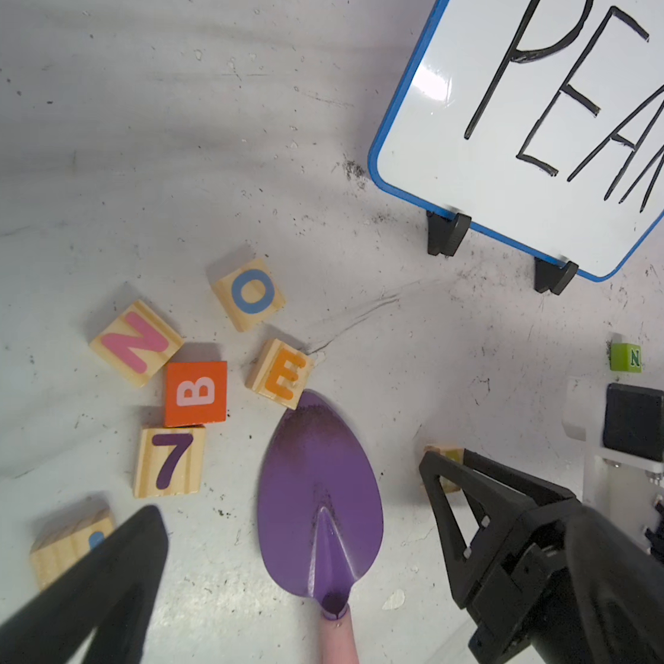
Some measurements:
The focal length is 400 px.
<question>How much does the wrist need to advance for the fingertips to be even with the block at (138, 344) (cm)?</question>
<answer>about 10.2 centimetres</answer>
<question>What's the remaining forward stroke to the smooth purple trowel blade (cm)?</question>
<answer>about 9.3 centimetres</answer>
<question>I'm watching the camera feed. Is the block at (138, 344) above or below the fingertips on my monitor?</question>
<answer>above</answer>
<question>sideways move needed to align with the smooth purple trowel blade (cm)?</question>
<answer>left 3.0 centimetres</answer>
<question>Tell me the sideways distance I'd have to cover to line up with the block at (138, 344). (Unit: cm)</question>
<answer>left 11.3 centimetres</answer>
